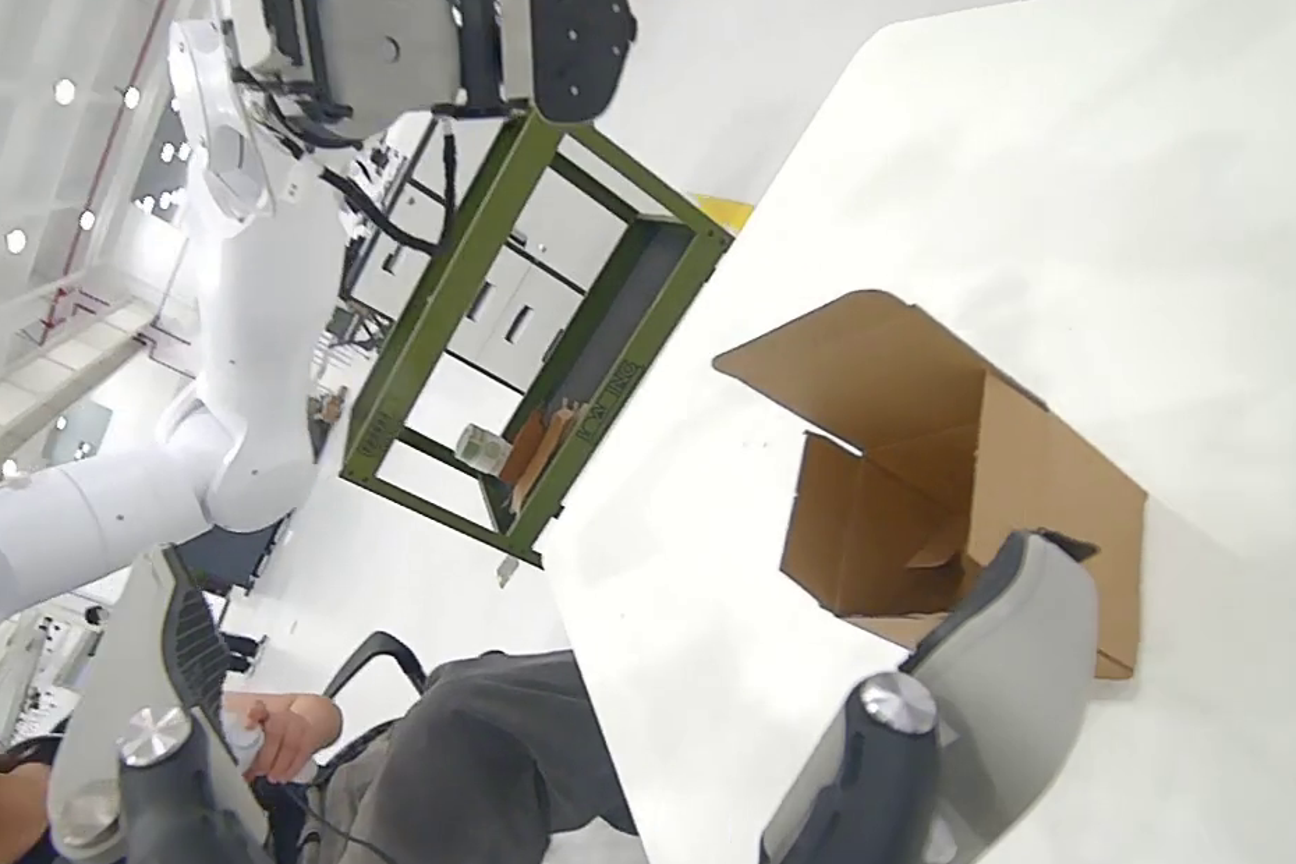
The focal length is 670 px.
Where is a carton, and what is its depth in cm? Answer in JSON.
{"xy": [931, 456], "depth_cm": 30.0}
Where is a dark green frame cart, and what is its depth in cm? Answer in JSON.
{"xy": [665, 257], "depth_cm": 105.9}
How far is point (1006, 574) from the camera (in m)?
0.083
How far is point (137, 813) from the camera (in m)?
0.066
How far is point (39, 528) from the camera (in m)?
0.433
